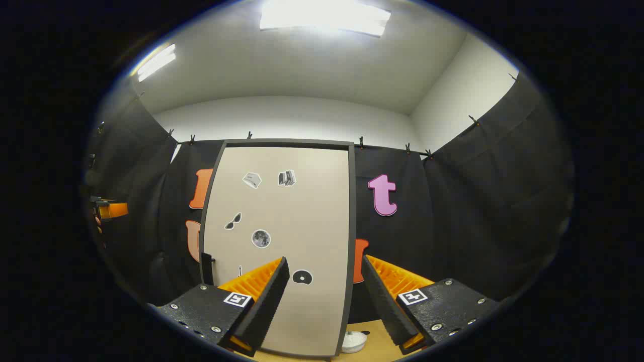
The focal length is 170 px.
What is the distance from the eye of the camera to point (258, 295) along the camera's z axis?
73 mm

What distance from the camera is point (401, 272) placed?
9.0 cm

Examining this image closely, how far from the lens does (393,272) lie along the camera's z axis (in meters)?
0.094

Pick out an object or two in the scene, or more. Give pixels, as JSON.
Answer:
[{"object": "shut beige cabinet door", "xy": [292, 241]}]

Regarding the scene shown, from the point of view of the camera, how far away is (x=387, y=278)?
0.091m

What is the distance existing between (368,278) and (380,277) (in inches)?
0.80

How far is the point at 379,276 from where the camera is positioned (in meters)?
0.095

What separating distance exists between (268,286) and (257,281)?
0.034 feet

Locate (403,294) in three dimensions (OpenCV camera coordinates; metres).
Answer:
(0.044, 0.068, 0.061)

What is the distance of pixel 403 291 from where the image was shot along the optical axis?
7.1cm

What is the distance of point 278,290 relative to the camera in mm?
96

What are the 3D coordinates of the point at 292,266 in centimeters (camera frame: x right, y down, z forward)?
(-6.8, 20.5, 31.1)

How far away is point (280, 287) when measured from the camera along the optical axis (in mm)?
103
